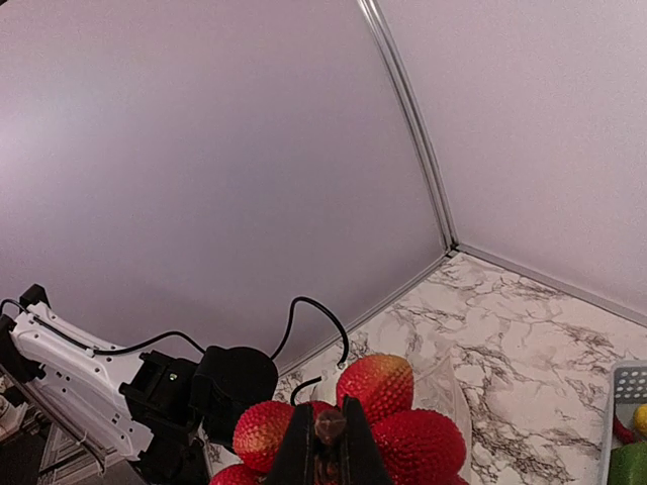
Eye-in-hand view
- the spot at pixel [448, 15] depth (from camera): 498 mm.
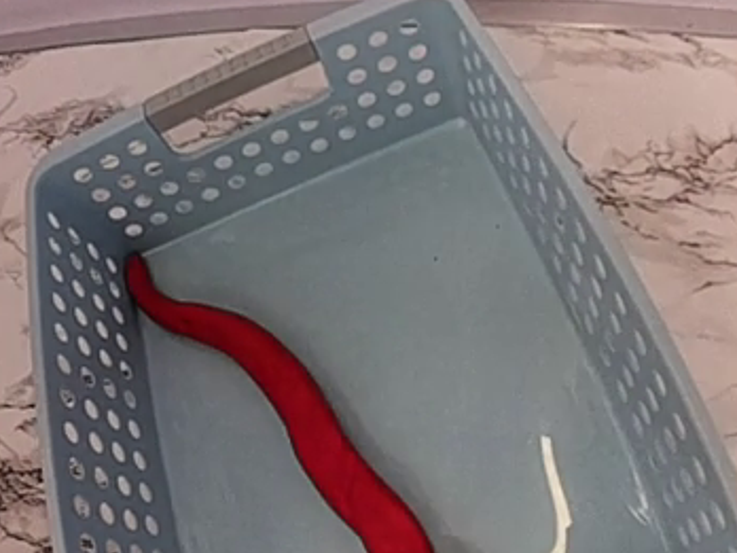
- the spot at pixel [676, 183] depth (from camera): 317 mm.
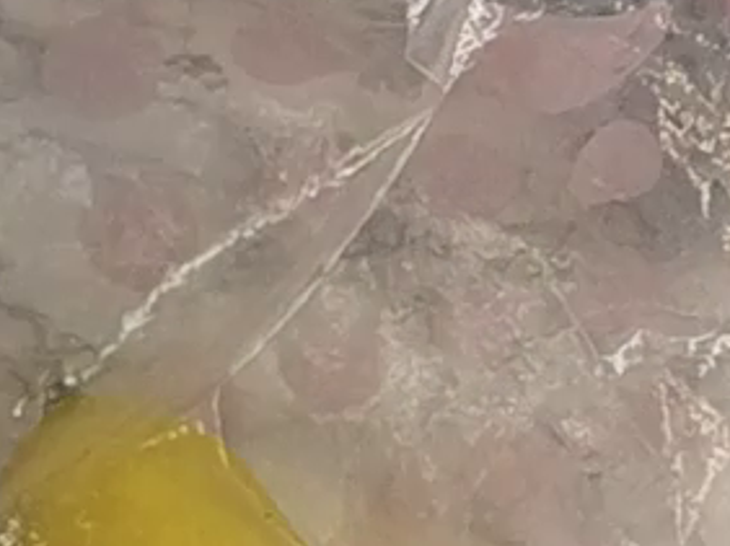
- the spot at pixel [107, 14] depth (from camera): 215 mm.
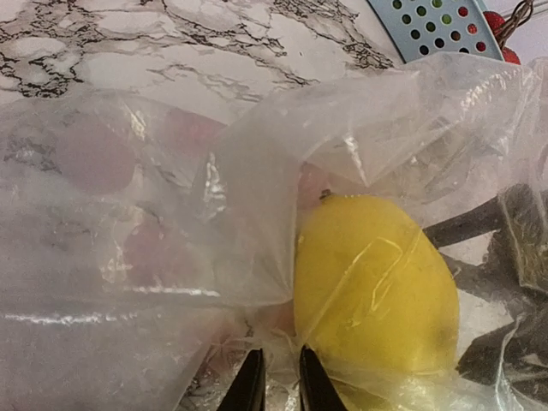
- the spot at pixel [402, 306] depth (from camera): 83 mm.
